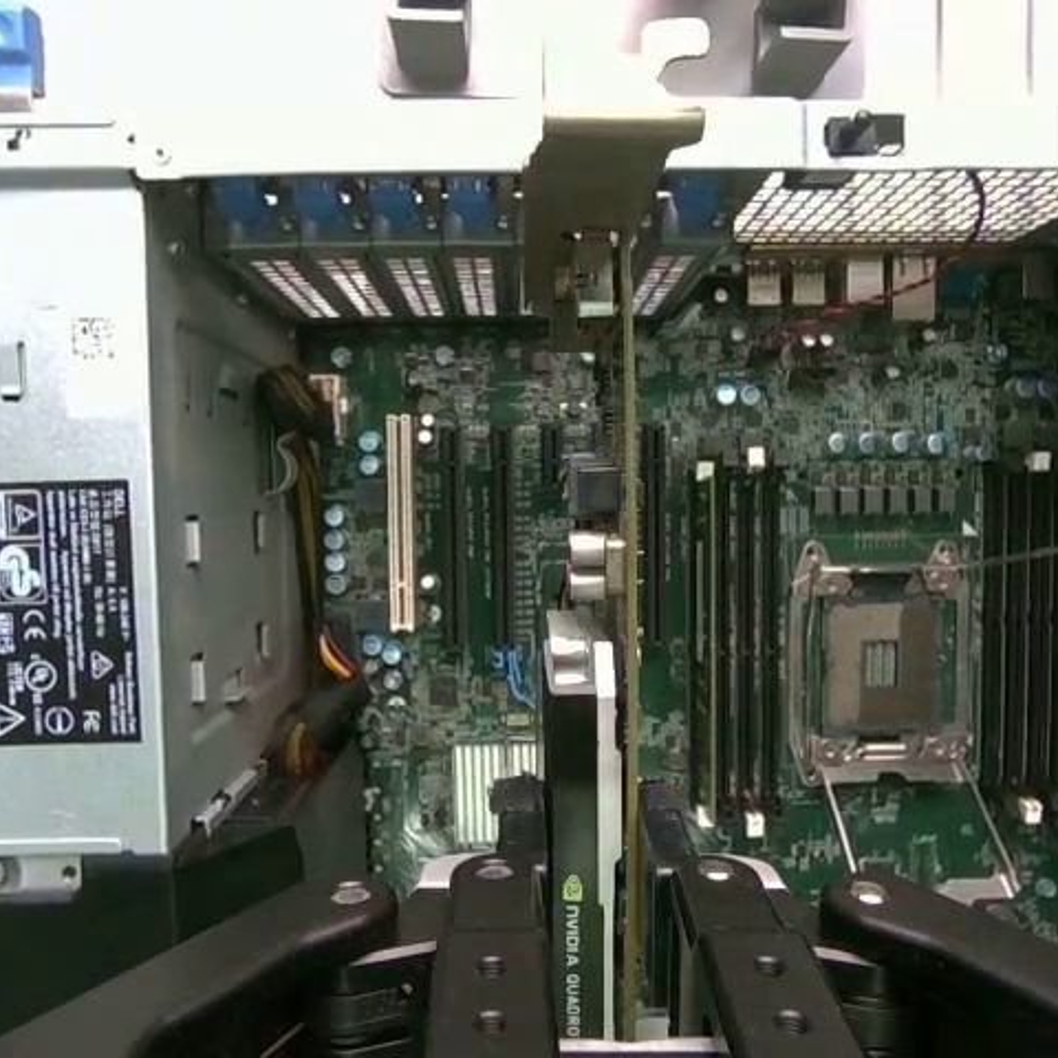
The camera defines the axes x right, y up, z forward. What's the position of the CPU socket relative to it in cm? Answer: (14.1, -3.9, 36.2)
